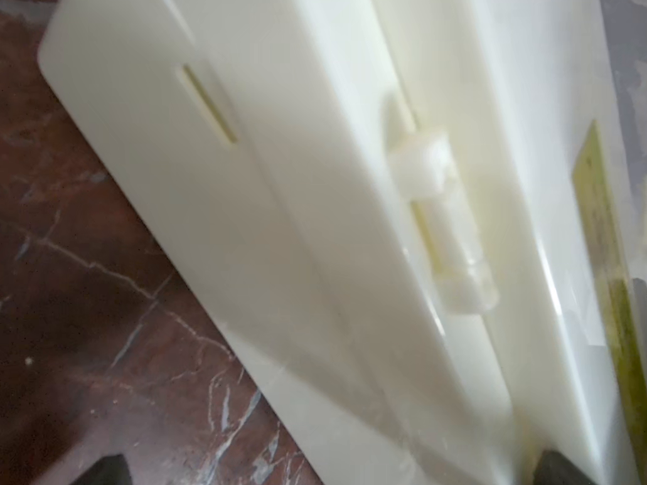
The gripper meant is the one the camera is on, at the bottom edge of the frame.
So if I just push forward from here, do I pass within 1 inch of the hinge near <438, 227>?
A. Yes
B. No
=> B.
